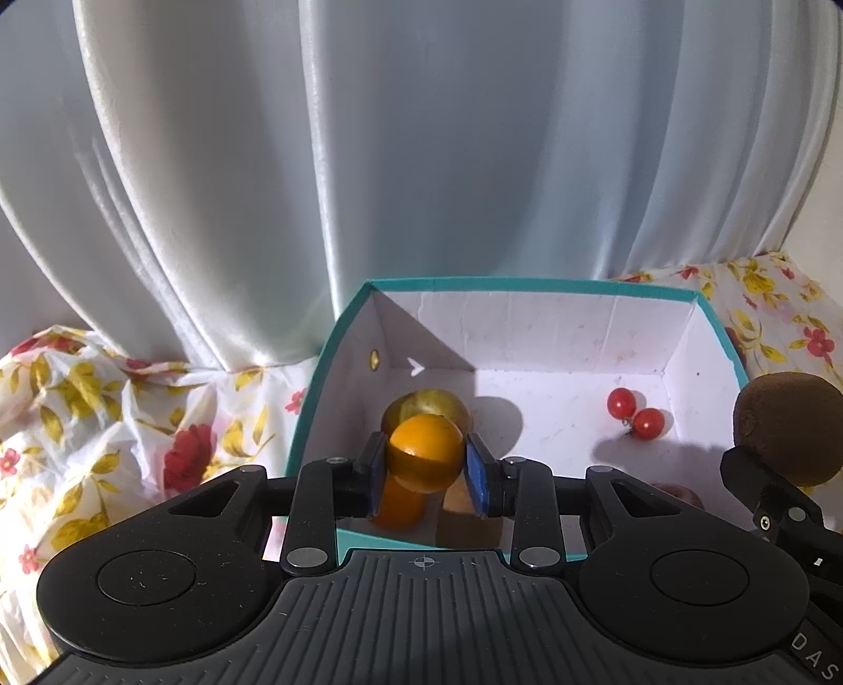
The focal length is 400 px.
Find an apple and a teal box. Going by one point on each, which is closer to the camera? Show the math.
Apple: pixel (427, 403), depth ≈ 28.7 cm
Teal box: pixel (717, 327), depth ≈ 24.2 cm
Compare the depths: 24.2 < 28.7
Closer: teal box
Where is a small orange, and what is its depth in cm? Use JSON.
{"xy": [425, 457], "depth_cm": 12.7}
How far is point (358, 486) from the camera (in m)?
0.100
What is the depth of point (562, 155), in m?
0.318
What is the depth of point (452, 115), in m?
0.271
